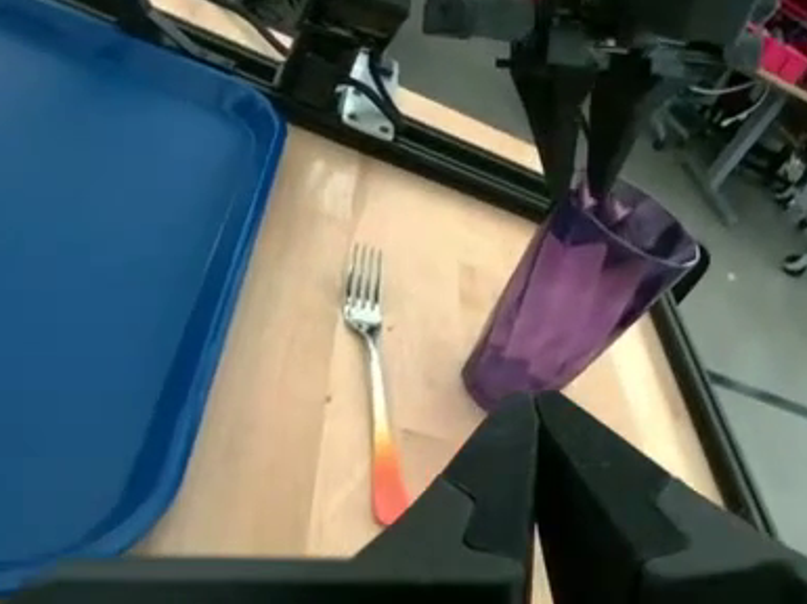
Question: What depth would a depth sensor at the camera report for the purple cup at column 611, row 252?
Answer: about 348 mm

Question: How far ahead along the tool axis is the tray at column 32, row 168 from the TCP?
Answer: about 309 mm

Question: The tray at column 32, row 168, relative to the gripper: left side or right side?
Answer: left

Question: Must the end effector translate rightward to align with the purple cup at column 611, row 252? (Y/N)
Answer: Y

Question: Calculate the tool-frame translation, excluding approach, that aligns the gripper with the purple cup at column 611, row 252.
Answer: 65 mm to the right and 43 mm down

